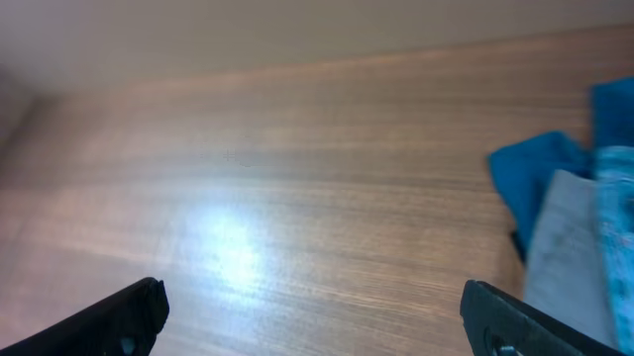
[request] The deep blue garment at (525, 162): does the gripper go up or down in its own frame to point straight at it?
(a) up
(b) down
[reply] (b)
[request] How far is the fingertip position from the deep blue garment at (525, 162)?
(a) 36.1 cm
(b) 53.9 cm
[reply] (a)
